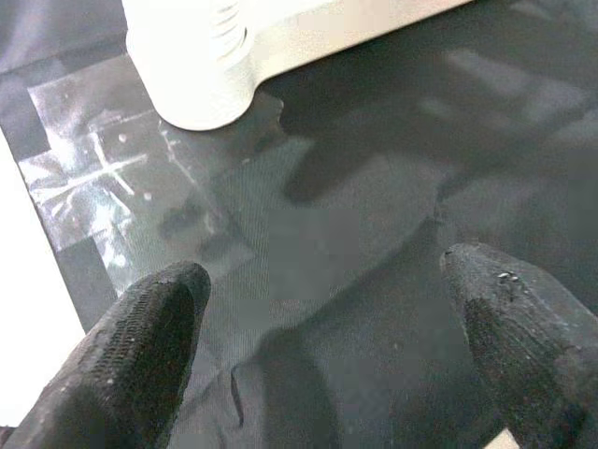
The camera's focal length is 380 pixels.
Please compute the straight-line distance between the spot at pixel (557, 152) and the spot at pixel (460, 46). In centimeters, please. Just the number.
9.7
Give me the depth of the spot at pixel (42, 414). In centimeters, please. Just the number.
5.5
Pick the farther one: the spot at pixel (557, 152) or the spot at pixel (149, 421).
spot at pixel (557, 152)
Camera-wise, the spot at pixel (30, 229) or the spot at pixel (460, 46), which is closer?
spot at pixel (30, 229)
What's the camera depth reading for the spot at pixel (482, 210)? In centimeters, please. Just the number.
18.8
Work out how far the spot at pixel (519, 269) is from the camera's viewpoint. In centimeters, please. Just the number.
7.7
The spot at pixel (149, 421) to the spot at pixel (519, 269), how far? In centimeters, please. Just the number.
7.5
